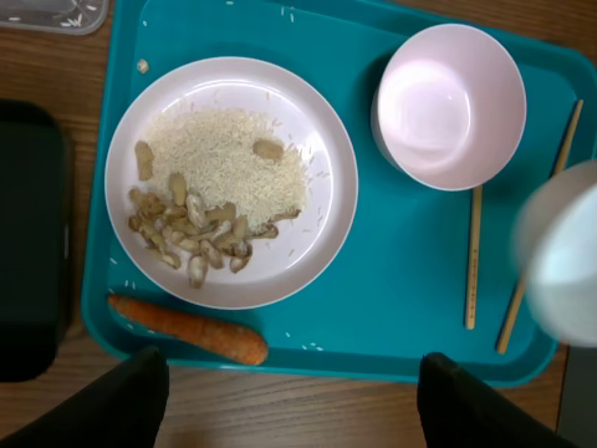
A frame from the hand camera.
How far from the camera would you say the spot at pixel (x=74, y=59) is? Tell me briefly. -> The depth at the spot at pixel (x=74, y=59) is 11 inches.
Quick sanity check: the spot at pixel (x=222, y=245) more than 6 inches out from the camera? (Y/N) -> Y
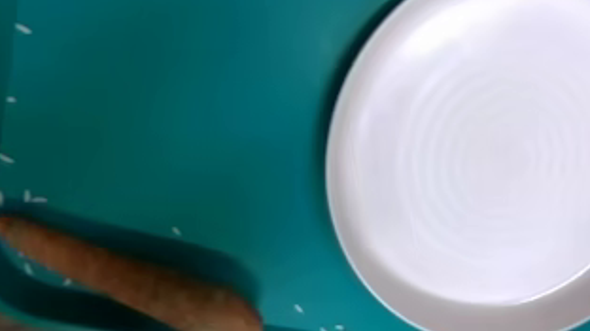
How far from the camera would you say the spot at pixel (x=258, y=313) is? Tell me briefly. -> The depth at the spot at pixel (x=258, y=313) is 11 inches.
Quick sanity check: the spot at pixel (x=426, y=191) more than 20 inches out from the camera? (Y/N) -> N
